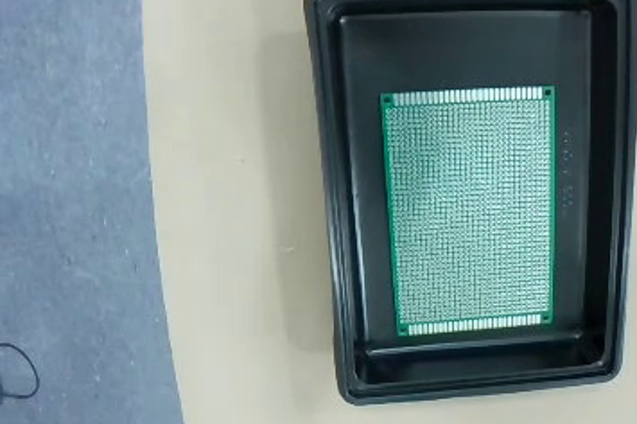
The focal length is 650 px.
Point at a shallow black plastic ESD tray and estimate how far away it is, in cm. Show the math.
Pixel: (388, 35)
Endpoints: (325, 193), (632, 169)
Size in pixels = sqrt((632 - 325)^2 + (193 - 169)^2) = 308 px
Physical size ≈ 13.4 cm
Depth = focal length * physical size / size in pixels = 650 * 13.4 / 308 = 28.3 cm
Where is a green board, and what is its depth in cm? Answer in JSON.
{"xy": [467, 151], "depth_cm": 29.0}
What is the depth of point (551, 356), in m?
0.317
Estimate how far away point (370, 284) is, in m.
0.311
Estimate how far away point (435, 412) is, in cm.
34.5
